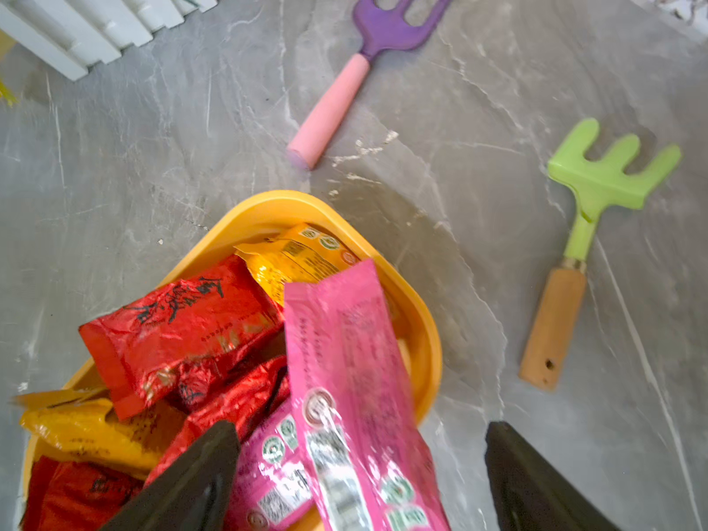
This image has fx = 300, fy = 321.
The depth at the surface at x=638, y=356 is 8 inches.
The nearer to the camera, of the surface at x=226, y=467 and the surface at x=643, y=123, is the surface at x=226, y=467.
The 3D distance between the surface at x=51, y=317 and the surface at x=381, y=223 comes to 12 inches.
